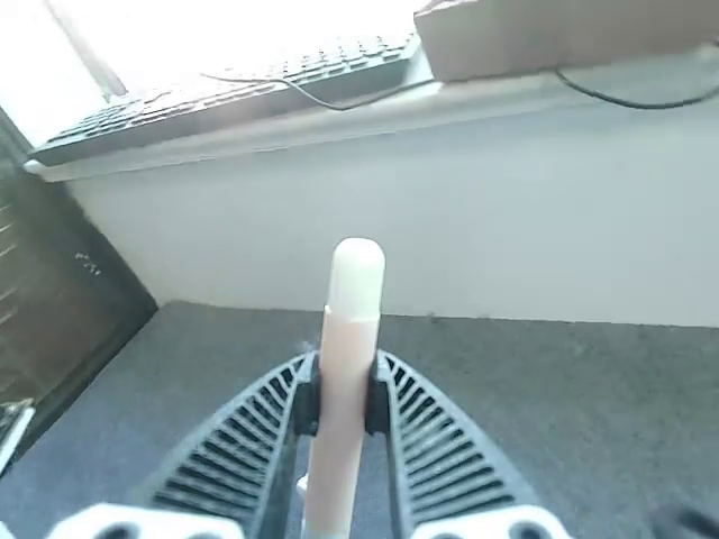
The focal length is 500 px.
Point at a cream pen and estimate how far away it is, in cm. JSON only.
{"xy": [351, 325], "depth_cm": 12.1}
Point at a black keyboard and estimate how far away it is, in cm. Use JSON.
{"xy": [351, 67], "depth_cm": 39.5}
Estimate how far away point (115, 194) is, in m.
0.65
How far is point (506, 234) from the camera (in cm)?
47.8
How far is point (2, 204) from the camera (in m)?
0.63
